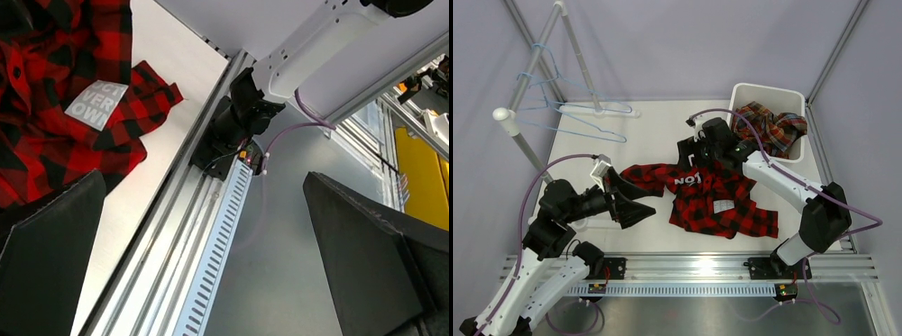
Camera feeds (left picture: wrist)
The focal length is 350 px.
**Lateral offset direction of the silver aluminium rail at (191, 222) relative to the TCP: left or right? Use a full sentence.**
To reach the silver aluminium rail at (191, 222), the hand has to go left.

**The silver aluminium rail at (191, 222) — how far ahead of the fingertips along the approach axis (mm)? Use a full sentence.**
Along the tool axis, the silver aluminium rail at (191, 222) sits beyond the tool tip by 158 mm.

